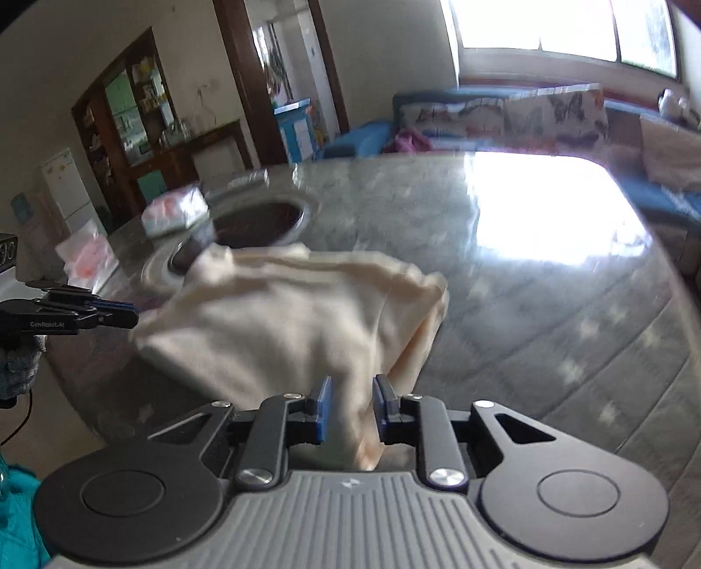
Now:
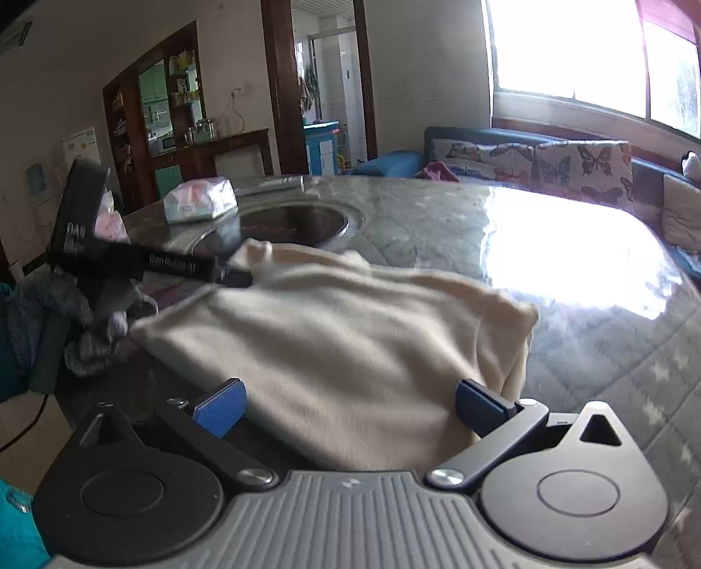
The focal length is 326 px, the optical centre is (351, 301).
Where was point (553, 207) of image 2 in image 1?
[503, 167]
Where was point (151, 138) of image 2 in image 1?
[128, 147]
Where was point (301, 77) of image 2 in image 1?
[265, 62]
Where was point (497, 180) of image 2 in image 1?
[469, 137]
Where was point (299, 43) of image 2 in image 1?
[259, 28]
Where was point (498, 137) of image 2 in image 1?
[465, 95]
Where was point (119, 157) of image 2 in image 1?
[99, 171]
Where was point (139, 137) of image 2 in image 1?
[116, 148]
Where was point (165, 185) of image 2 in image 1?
[149, 191]
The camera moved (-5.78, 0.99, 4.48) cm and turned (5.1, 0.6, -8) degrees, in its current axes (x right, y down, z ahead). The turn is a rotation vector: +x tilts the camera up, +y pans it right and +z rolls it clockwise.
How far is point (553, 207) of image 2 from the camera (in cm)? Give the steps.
Match in image 1: (503, 167)
Lens distortion: too large to triangulate
Estimated depth ≈ 46.3 cm
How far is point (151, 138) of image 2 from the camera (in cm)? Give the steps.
Match in image 1: (128, 147)
Lens distortion: too large to triangulate
Estimated depth ≈ 364.9 cm
